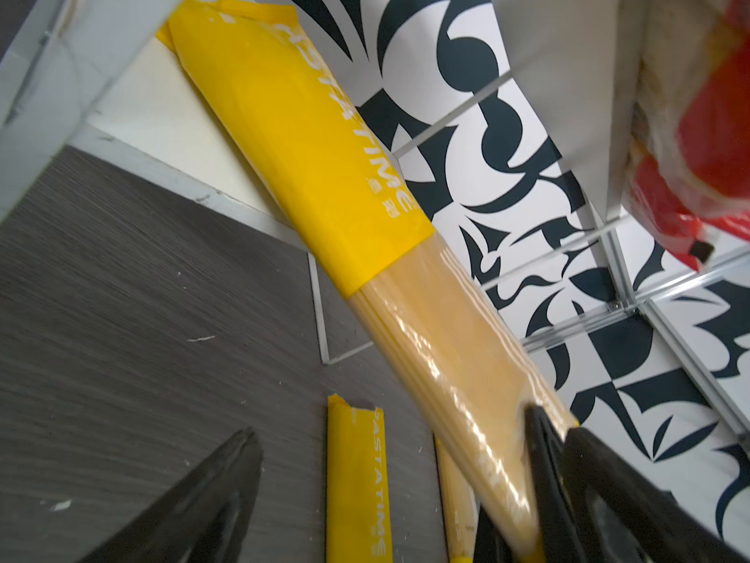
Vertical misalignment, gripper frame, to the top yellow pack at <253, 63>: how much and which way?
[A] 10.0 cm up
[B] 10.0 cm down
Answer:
A
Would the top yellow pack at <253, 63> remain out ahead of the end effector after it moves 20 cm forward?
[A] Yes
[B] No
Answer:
B
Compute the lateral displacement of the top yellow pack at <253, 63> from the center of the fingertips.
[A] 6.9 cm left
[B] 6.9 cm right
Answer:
A
